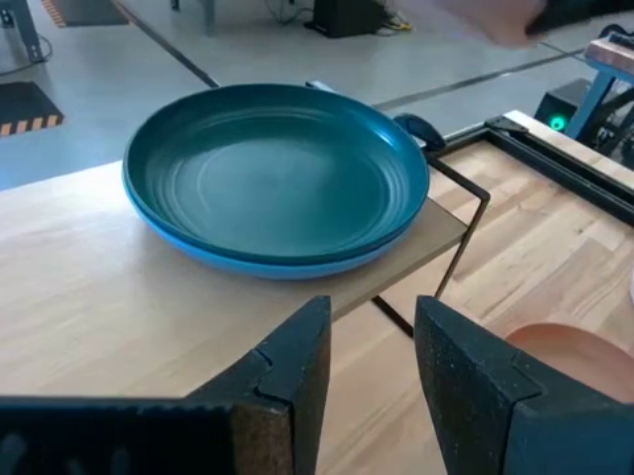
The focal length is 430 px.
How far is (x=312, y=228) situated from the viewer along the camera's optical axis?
272 mm

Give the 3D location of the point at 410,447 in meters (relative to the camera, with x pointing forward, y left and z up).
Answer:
(0.340, -0.075, -0.171)

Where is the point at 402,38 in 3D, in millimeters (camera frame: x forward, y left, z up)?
(3745, -754, 1754)

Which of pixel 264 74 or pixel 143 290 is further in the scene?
pixel 264 74

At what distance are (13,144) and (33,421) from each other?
2.352 metres

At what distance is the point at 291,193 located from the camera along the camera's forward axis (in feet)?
0.972

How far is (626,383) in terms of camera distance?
0.405 metres

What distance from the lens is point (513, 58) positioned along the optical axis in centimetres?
375.7

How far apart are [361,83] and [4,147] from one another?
2.051m

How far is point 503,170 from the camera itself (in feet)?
2.244

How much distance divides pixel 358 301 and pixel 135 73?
279.1 cm

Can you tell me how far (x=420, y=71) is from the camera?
3224 millimetres

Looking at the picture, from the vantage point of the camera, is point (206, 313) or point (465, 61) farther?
point (465, 61)

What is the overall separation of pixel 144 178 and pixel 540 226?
526 mm

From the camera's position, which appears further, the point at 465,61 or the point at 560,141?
the point at 465,61

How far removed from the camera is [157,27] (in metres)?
3.198

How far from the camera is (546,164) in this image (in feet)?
2.262
